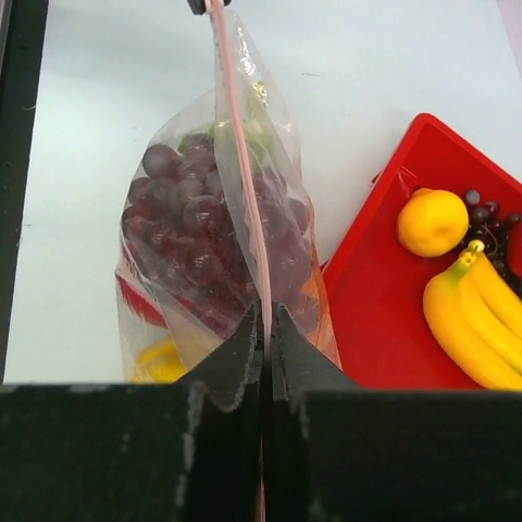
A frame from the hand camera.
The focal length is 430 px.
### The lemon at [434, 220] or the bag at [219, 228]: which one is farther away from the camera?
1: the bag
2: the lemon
2

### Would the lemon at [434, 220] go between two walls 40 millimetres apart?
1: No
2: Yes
1

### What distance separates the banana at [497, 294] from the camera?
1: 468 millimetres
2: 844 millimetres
1

